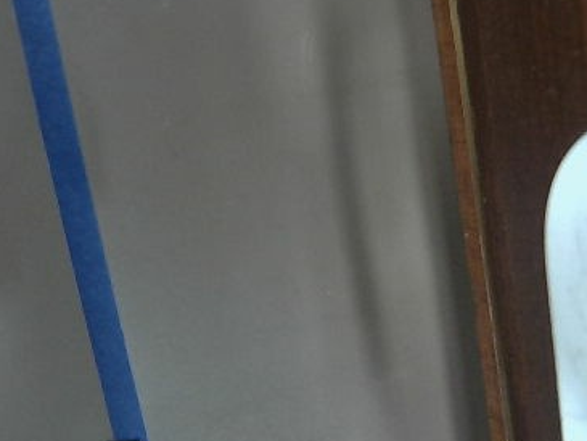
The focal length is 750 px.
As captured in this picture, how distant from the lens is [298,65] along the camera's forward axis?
0.26 metres

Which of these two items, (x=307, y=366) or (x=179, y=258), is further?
(x=307, y=366)

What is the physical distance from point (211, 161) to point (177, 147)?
0.042 feet

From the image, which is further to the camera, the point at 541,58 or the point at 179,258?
the point at 179,258

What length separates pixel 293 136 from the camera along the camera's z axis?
26.9 cm

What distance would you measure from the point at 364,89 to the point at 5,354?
0.500ft

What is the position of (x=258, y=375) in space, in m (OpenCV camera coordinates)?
(-0.013, 0.057, 0.282)

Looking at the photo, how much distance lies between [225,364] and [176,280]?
0.04 metres

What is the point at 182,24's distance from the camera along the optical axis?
24.7cm

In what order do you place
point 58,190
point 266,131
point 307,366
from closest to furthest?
point 58,190, point 266,131, point 307,366

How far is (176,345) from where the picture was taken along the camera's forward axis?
0.880 ft

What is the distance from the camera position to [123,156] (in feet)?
0.82

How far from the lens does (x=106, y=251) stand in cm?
25.3

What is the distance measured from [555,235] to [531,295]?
0.389ft

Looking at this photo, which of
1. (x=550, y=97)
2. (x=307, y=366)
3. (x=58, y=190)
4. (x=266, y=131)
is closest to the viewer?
(x=550, y=97)

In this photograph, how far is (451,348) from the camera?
1.017ft

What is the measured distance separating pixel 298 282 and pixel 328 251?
1.6 centimetres

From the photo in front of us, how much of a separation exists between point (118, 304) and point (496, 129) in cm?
13.9

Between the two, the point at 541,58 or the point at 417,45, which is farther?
the point at 417,45

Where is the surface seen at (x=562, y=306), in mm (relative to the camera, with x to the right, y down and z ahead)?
(47, 15, 131)

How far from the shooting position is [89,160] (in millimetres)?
246

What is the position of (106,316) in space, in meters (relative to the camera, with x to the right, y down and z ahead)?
(-0.063, 0.032, 0.258)

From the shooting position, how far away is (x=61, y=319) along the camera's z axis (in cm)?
25.3
